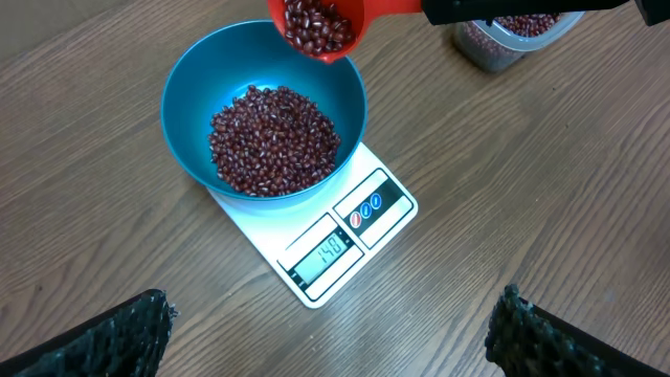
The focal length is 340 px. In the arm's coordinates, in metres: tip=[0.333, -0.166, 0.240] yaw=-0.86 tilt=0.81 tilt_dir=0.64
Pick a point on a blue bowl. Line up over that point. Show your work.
Blue bowl: at (243, 57)
Going straight down, the gripper lands at: (316, 311)
Offset right in the image ≈ -0.078 m
Offset up in the image ≈ 0.228 m
Image right, in the arm's axes = (cos(yaw), sin(yaw)) = (cos(-0.86), sin(-0.86)) = (0.652, -0.758)
Image up, in the arm's axes = (-sin(yaw), cos(yaw)) = (0.758, 0.652)
Move = offset right * image right + offset up * image up = -0.078 * (0.652, -0.758) + 0.228 * (0.758, 0.652) = (0.122, 0.208) m
Target = tip + move = (0.333, -0.166) + (0.122, 0.208) = (0.455, 0.042) m
Length of the move = sqrt(0.122^2 + 0.208^2) = 0.241 m
Lined up already (within 0.02 m)? 0.241 >= 0.02, so no
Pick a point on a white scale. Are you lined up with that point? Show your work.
White scale: at (317, 231)
Going straight down, the gripper lands at: (316, 311)
Offset right in the image ≈ -0.001 m
Offset up in the image ≈ 0.074 m
Image right, in the arm's axes = (cos(yaw), sin(yaw)) = (cos(-0.86), sin(-0.86)) = (0.652, -0.758)
Image up, in the arm's axes = (-sin(yaw), cos(yaw)) = (0.758, 0.652)
Move = offset right * image right + offset up * image up = -0.001 * (0.652, -0.758) + 0.074 * (0.758, 0.652) = (0.055, 0.049) m
Target = tip + move = (0.333, -0.166) + (0.055, 0.049) = (0.388, -0.117) m
Length of the move = sqrt(0.055^2 + 0.049^2) = 0.074 m
Lined up (within 0.02 m)? 0.074 >= 0.02, so no
